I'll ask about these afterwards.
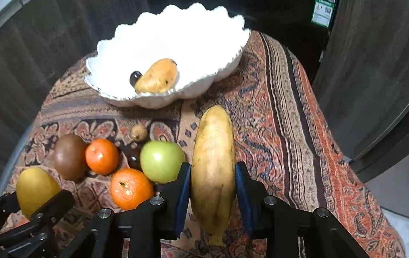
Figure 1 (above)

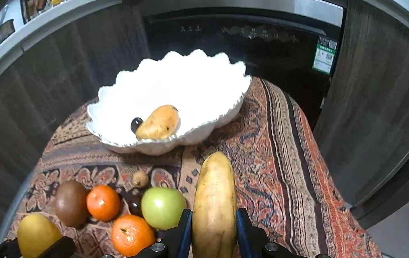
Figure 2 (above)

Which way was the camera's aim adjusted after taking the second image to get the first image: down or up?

Down.

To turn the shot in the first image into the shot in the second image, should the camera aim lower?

No.

